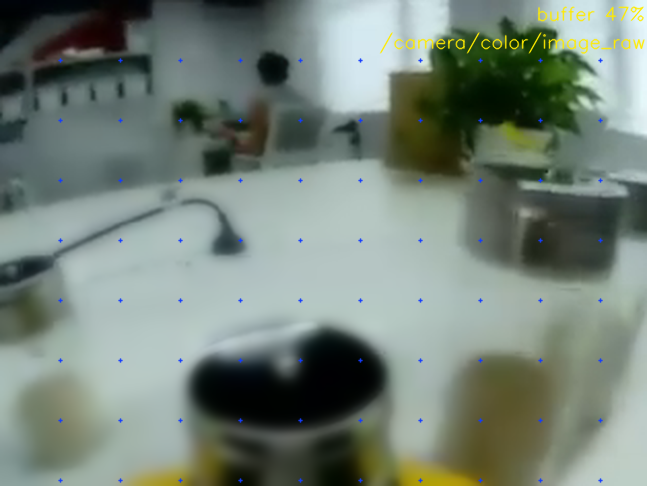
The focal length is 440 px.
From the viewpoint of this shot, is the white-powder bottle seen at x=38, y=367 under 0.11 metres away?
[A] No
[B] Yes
[A] No
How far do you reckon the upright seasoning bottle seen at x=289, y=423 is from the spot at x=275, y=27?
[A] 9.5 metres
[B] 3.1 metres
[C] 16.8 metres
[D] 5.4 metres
[D] 5.4 metres
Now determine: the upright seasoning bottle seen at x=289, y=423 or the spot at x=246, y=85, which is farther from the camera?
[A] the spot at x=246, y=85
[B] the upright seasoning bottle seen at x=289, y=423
[A] the spot at x=246, y=85
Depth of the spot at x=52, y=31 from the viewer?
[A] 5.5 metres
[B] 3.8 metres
[B] 3.8 metres
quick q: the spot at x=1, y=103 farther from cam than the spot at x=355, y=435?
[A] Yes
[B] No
[A] Yes
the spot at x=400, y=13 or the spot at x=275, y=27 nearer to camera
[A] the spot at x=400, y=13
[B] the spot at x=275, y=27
[A] the spot at x=400, y=13
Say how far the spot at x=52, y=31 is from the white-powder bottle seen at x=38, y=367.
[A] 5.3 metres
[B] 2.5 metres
[A] 5.3 metres
